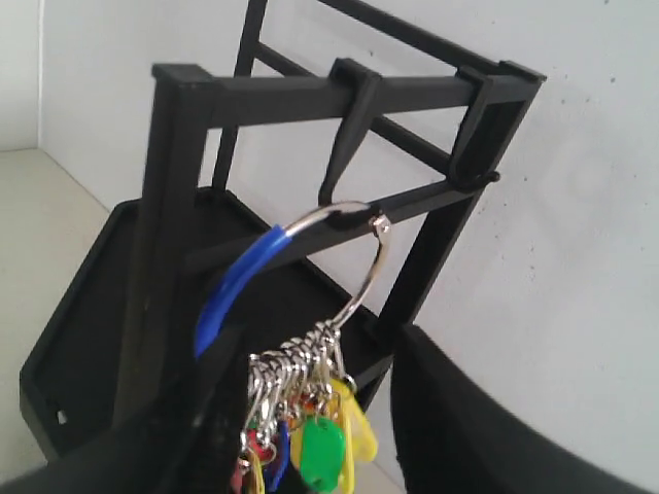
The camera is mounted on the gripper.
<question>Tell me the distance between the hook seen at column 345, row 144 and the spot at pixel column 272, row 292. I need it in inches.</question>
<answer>9.9</answer>
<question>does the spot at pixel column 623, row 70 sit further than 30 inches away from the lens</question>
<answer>no</answer>
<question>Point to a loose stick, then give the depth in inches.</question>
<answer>not in view</answer>
